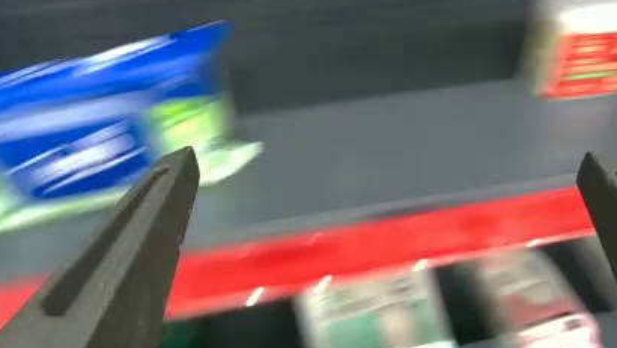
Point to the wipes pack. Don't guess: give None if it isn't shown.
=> column 69, row 128
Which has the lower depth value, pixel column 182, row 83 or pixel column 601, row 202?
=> Depth-wise, of pixel column 182, row 83 and pixel column 601, row 202, the nearer is pixel column 601, row 202.
